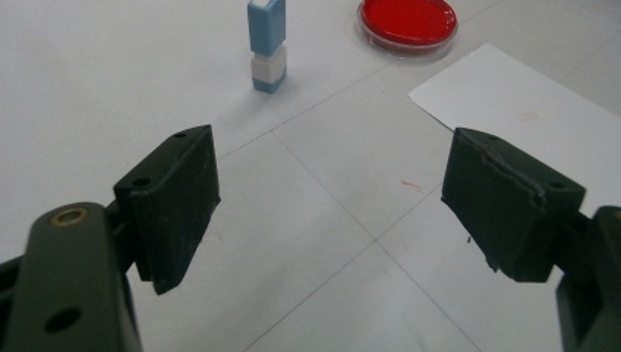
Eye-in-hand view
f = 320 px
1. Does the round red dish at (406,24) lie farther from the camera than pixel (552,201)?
yes
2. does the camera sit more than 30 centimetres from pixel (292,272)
no
